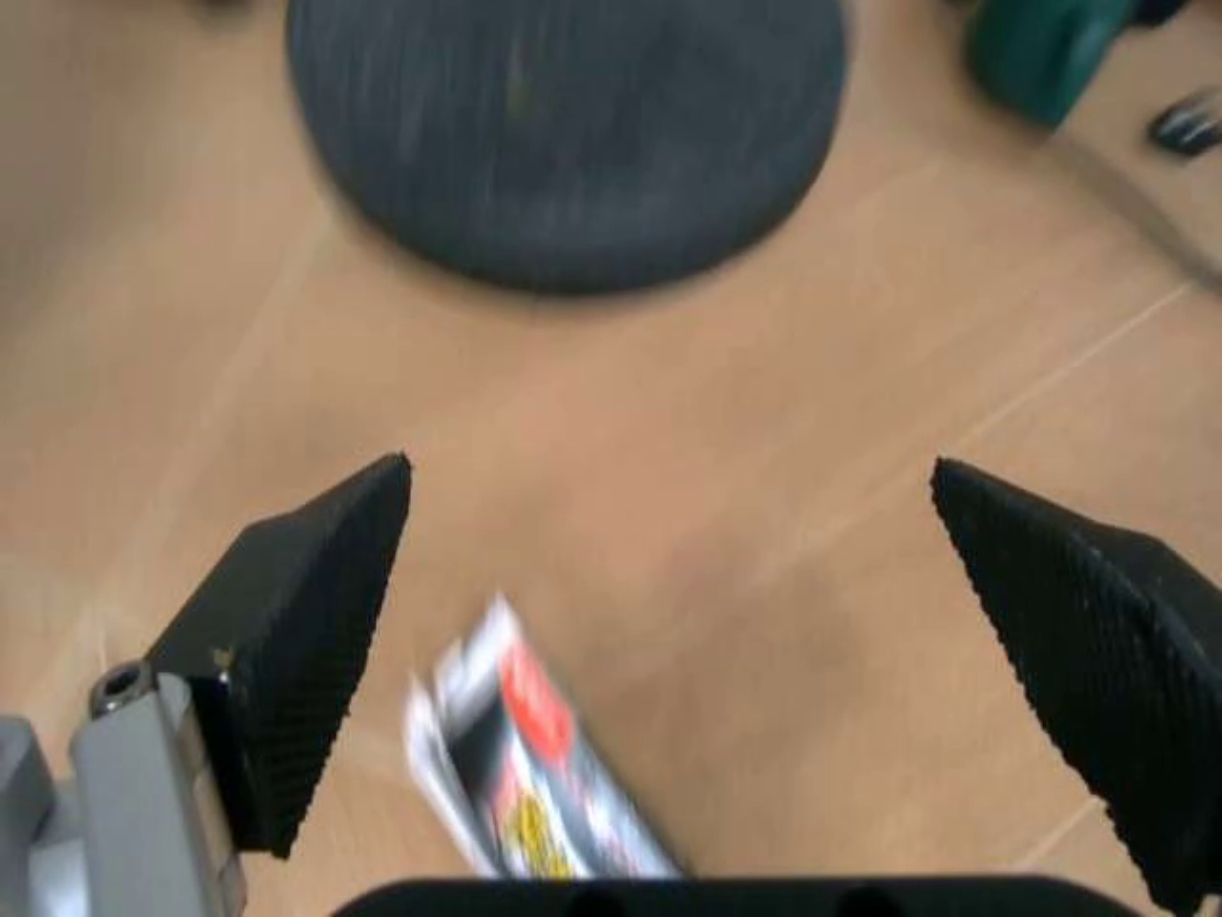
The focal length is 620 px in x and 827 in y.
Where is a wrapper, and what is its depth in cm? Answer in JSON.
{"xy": [526, 767], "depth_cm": 28.1}
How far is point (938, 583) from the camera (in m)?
0.342
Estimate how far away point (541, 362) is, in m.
0.388
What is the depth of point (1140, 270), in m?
0.427
